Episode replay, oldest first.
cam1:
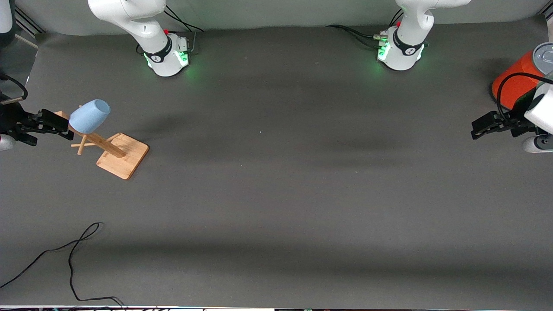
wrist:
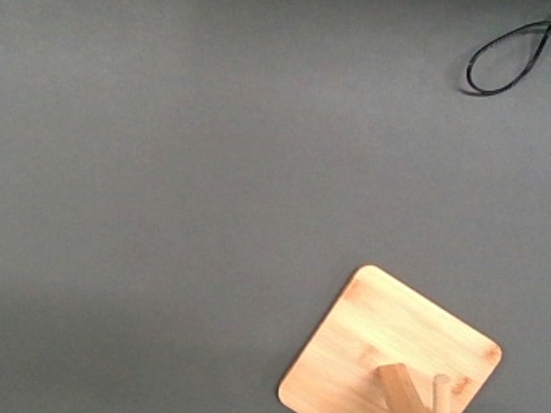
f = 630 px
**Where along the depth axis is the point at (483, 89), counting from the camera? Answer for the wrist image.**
579 millimetres

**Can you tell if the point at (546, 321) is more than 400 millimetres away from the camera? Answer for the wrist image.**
yes

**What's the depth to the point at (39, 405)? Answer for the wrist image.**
616 millimetres

